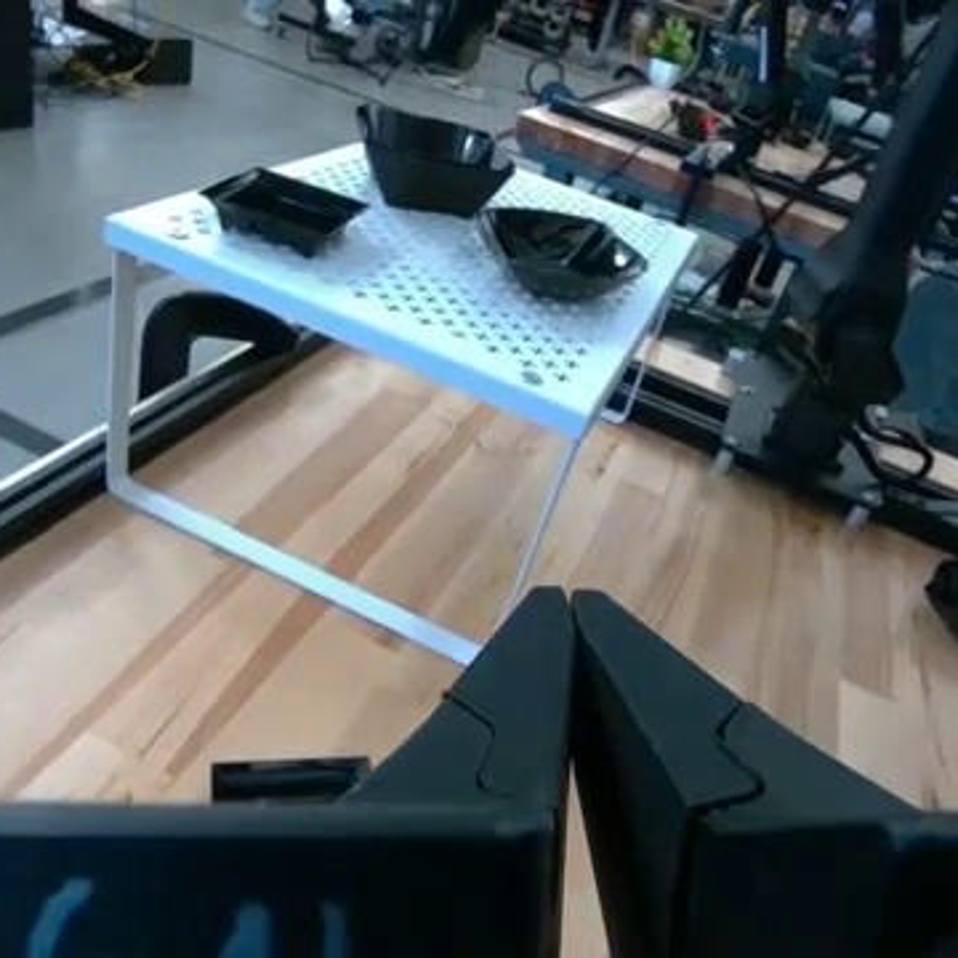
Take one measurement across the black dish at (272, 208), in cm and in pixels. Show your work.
Actual span ≈ 6.4 cm
Edge pixels: (210, 187), (341, 231)
Span in the image = sqrt((341 - 210)^2 + (231 - 187)^2) = 138 px
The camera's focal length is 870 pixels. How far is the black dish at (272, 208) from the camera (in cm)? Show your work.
Distance from the camera = focal length * actual span / span in the image = 870 * 6.4 / 138 = 40.3 cm
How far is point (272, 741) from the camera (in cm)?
36.5
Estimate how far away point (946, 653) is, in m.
0.544
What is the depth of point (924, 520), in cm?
65.0
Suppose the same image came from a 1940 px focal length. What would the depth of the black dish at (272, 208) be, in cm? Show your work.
Distance from the camera = focal length * actual span / span in the image = 1940 * 6.4 / 138 = 90.0 cm
